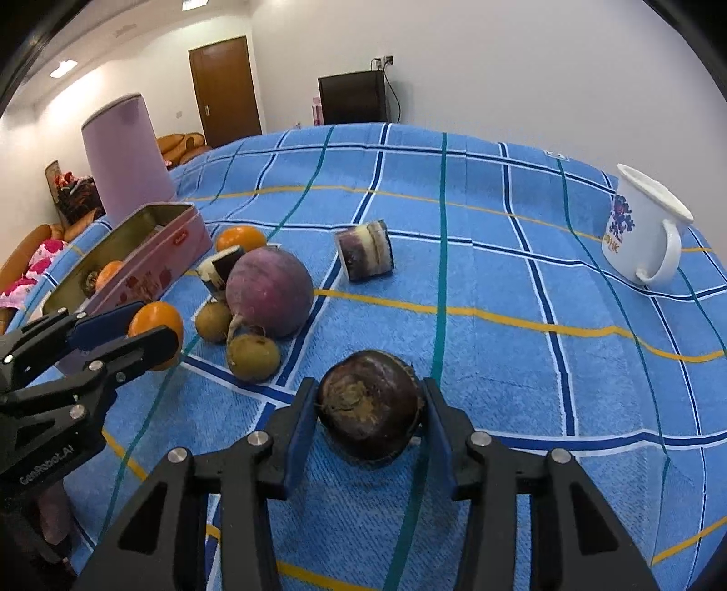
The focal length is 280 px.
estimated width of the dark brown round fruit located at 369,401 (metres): 0.04
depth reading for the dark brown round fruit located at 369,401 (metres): 0.10
